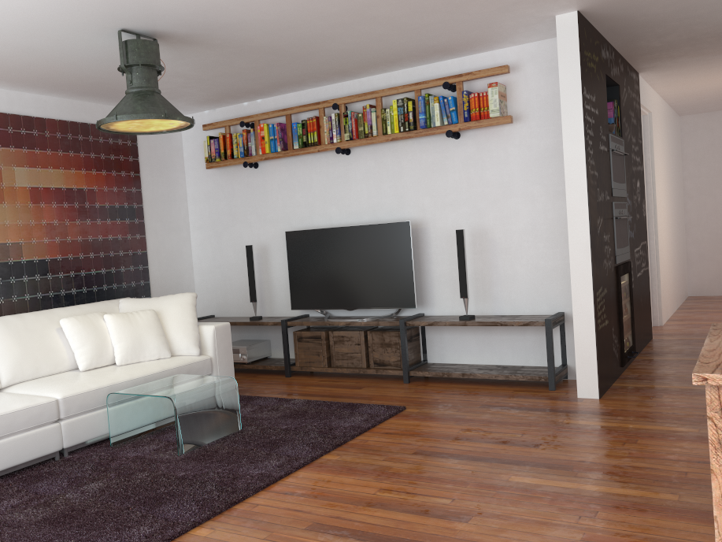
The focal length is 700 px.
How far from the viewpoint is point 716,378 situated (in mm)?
1912

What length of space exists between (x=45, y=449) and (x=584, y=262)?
348 centimetres

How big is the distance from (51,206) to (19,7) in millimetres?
2284

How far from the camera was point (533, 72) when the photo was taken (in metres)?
5.19

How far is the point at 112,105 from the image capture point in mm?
6187

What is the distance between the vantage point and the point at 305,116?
245 inches

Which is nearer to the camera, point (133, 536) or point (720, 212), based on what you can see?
point (133, 536)

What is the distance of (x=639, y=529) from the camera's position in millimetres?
2652

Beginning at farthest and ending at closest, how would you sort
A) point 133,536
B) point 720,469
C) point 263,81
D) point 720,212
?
point 720,212, point 263,81, point 133,536, point 720,469

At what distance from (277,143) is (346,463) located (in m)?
3.38

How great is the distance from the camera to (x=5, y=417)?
146 inches

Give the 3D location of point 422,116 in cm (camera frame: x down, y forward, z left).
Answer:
(-120, 544, -48)

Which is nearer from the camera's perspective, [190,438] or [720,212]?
[190,438]

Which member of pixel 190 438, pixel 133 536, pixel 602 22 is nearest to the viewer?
pixel 133 536

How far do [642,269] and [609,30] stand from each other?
7.46 ft

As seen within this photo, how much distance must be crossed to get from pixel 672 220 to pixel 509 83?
168 inches

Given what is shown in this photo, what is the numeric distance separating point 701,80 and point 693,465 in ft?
17.2

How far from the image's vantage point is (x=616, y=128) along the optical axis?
5635mm

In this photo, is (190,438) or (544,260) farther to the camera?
(544,260)

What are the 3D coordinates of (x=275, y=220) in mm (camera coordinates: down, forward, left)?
(-471, 6462, 789)

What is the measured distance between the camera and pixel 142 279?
6.42 meters

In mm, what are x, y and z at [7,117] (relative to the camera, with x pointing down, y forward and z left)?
(-1177, 5321, 2718)

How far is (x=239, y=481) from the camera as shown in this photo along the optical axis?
11.2 feet
